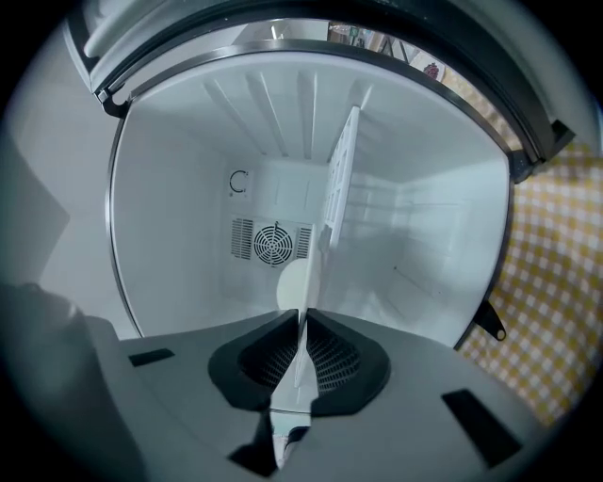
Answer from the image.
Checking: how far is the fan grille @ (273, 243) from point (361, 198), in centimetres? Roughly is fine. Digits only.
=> 20
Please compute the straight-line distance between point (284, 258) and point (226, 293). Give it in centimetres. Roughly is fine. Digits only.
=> 18
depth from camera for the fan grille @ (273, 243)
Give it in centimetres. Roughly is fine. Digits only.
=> 28
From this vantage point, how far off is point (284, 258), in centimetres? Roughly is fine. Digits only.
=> 29
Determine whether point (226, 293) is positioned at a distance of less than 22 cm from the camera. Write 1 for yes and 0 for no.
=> 0
